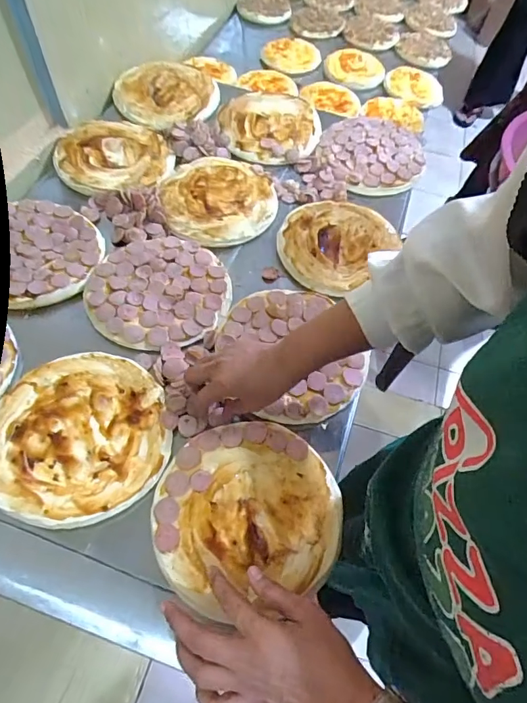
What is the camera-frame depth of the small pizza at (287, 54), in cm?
112.8
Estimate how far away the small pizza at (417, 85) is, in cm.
109.6
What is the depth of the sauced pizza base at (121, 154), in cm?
76.5
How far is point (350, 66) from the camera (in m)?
1.083
